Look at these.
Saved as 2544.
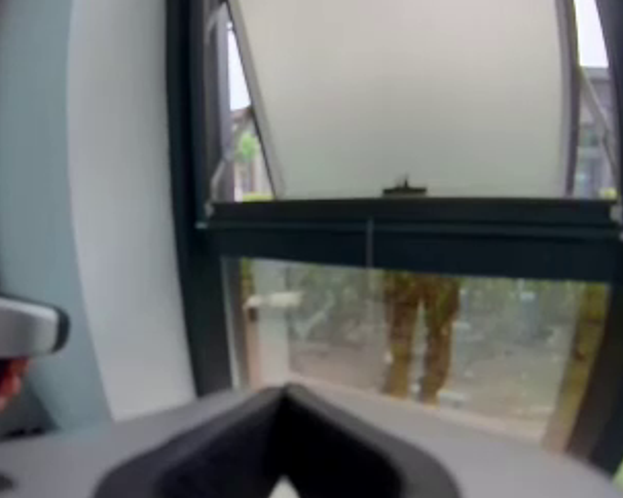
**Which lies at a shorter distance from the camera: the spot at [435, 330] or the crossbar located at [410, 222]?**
the crossbar located at [410, 222]

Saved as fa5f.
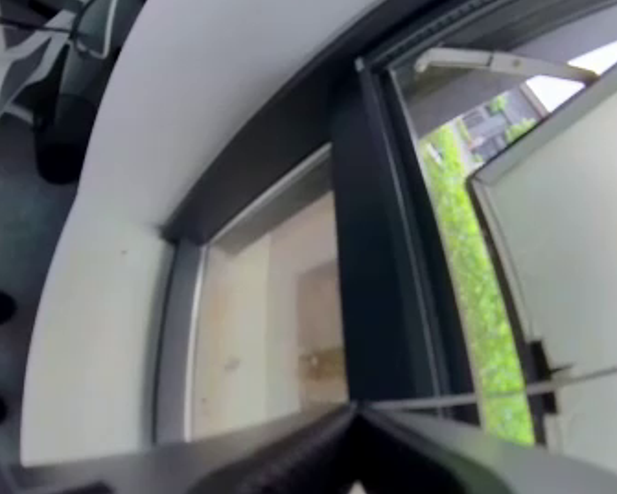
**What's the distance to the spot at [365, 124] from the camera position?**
29.1 centimeters

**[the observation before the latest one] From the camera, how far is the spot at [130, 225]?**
59.0 centimeters

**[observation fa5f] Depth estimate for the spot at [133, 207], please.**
69.7 centimeters

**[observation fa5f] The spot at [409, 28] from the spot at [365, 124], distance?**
16.1 centimeters

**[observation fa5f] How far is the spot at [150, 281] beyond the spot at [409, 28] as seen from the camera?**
42.5 centimeters

